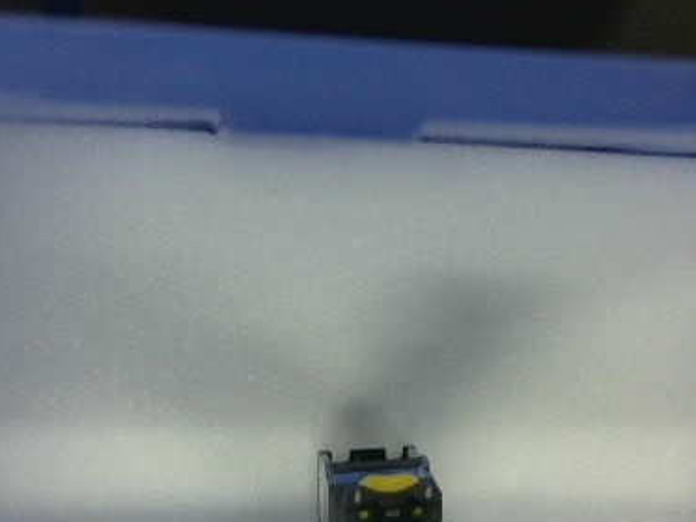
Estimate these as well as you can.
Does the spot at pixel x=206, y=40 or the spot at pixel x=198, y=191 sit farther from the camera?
The spot at pixel x=198, y=191 lies farther out.
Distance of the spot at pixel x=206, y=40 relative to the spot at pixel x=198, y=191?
Around 11.7 cm.
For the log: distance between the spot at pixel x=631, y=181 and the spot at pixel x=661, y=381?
Around 6.2 cm, point to point.
